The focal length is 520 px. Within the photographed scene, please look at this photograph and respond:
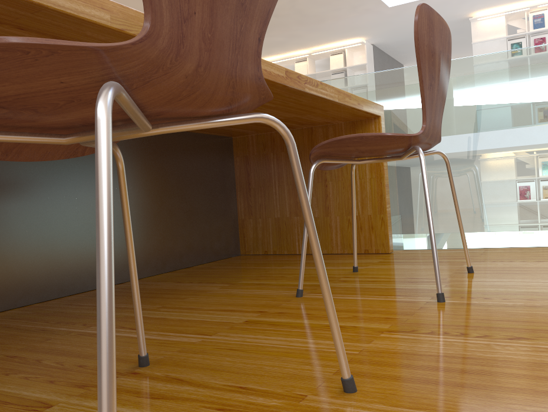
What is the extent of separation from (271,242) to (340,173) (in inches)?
18.3

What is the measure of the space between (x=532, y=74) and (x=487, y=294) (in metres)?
1.14

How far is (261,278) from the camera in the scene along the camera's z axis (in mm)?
1714

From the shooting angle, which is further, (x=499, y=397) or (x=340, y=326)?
(x=340, y=326)

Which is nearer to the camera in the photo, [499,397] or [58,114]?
[58,114]

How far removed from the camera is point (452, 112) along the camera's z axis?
6.89ft

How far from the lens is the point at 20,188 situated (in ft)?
4.97

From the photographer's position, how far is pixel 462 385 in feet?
2.21

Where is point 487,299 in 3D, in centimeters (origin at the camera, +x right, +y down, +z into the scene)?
(48, 21, 116)

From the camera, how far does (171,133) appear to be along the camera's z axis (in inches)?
82.3

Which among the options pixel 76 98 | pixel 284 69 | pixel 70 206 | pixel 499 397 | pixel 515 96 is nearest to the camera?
pixel 76 98

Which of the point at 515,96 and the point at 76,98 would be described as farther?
the point at 515,96

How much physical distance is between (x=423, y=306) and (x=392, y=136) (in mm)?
401

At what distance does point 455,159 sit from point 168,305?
1327mm

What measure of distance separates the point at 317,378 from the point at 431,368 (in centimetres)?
16

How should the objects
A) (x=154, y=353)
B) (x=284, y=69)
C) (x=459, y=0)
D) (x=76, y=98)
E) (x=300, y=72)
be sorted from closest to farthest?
(x=76, y=98)
(x=154, y=353)
(x=284, y=69)
(x=459, y=0)
(x=300, y=72)

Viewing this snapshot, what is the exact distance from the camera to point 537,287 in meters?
1.26

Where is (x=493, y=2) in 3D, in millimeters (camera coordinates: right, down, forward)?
(3037, -2817, 7144)

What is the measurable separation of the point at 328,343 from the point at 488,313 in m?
0.36

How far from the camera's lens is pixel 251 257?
237cm

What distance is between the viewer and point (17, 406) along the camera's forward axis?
28.4 inches

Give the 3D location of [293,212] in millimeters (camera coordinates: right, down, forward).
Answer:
(88, 27, 2324)

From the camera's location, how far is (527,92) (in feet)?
6.50
